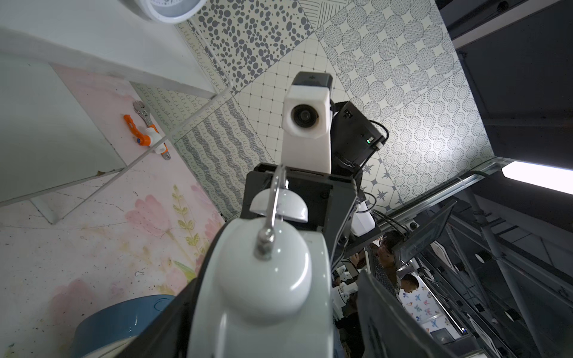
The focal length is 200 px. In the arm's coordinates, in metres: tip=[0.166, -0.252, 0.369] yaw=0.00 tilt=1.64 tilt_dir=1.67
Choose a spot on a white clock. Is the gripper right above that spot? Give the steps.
White clock: pixel (172, 11)
Spot straight below the gripper: (282, 287)
Offset right in the picture ≈ -0.179 m
Offset up in the picture ≈ 0.145 m
Picture right, in the arm's axes = (cos(yaw), sin(yaw)) = (cos(0.00), sin(0.00)) = (1.000, 0.000)
Picture up, in the arm's axes = (-sin(yaw), cos(yaw)) = (0.000, 1.000)
Move = offset right × picture right + offset up × picture up = -0.179 × (1.000, 0.000) + 0.145 × (0.000, 1.000) = (-0.179, 0.145) m
Goal = tip + move = (0.166, -0.252) + (-0.179, 0.145) = (-0.013, -0.107) m
Distance to move = √((-0.179)² + 0.145²) = 0.230 m
Lined up (within 0.02 m)? 0.230 ≥ 0.02, so no
